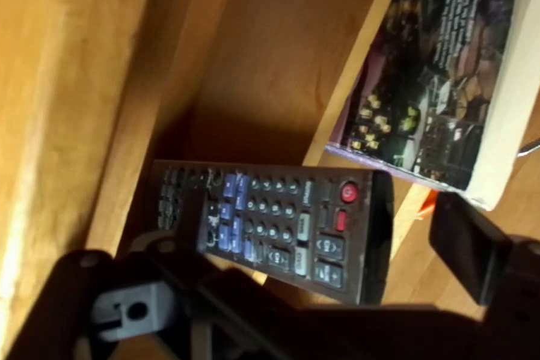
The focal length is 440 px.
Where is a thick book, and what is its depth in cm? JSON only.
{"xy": [433, 121], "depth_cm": 21.6}
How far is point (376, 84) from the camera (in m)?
0.250
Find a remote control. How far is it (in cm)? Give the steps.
Position in the image: (296, 220)
Edge pixels: (265, 273), (271, 165)
Apparent size = √((271 - 265)² + (273 - 165)²) = 108 px
Actual size ≈ 4.9 cm
Distance from the camera = focal length · actual size / apparent size = 440 · 4.9 / 108 = 20.0 cm
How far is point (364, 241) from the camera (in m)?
0.155
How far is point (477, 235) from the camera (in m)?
0.131
